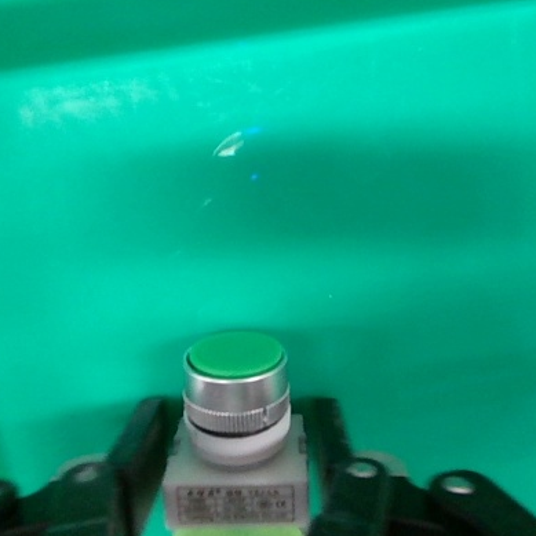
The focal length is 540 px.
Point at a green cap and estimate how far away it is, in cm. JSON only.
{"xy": [233, 354], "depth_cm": 13.9}
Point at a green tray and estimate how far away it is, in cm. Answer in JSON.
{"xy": [401, 143], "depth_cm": 13.7}
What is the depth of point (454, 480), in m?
0.109
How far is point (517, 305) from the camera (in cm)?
14.8
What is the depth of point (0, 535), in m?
0.104
